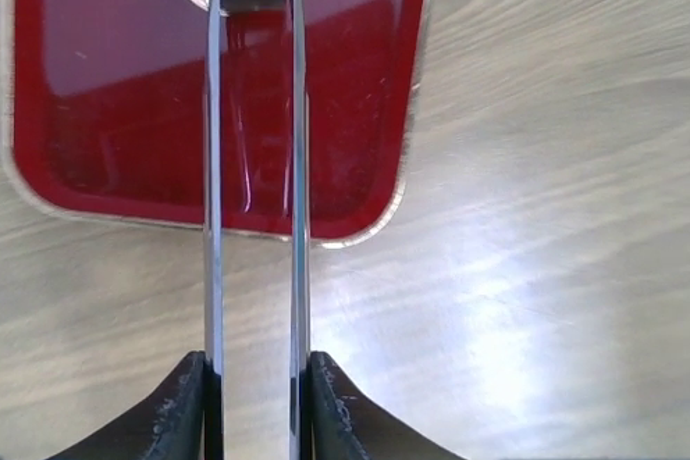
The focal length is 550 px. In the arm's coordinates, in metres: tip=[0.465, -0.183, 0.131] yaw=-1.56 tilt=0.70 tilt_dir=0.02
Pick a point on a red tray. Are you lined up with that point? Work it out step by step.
Red tray: pixel (110, 36)
Where the gripper would land if lowered straight down: (263, 293)
Error right in the image ≈ -0.064 m
Error up in the image ≈ 0.114 m
Image right, in the arm's axes = (cos(yaw), sin(yaw)) = (cos(-1.56), sin(-1.56)) = (0.011, -1.000)
Image up, in the arm's axes = (-sin(yaw), cos(yaw)) = (1.000, 0.011)
Move = error right × image right + error up × image up = -0.064 × (0.011, -1.000) + 0.114 × (1.000, 0.011) = (0.113, 0.065) m
New position = tip + move = (0.465, -0.183) + (0.113, 0.065) = (0.578, -0.118) m
Length of the move = √(0.113² + 0.065²) = 0.130 m
Lined up (within 0.02 m)? 0.130 ≥ 0.02, so no
